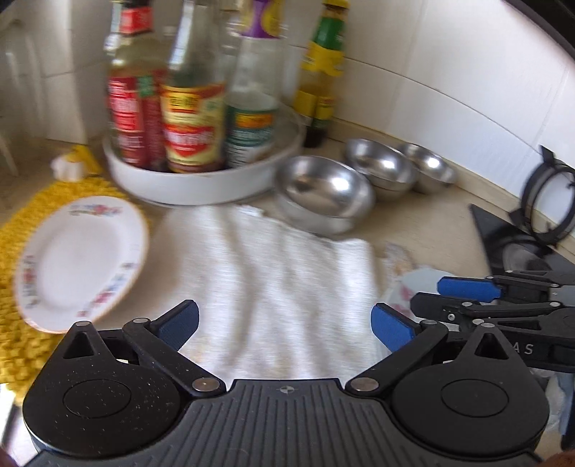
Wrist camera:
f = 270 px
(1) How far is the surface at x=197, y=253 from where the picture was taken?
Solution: 10.3 inches
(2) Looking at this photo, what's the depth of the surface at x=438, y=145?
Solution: 17.5 inches
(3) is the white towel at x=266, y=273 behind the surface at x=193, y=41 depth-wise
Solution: yes
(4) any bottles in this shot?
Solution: Yes, several bottles.
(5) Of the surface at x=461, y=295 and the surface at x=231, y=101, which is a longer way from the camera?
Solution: the surface at x=231, y=101
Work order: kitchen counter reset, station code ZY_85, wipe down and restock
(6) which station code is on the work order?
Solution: The station code is ZY_85.
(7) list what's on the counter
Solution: Bottles on a round white tray, metal bowls, white cloth, white plate, yellow textured mat or cloth
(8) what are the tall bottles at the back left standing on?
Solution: They're standing on a round white tray with a raised rim.
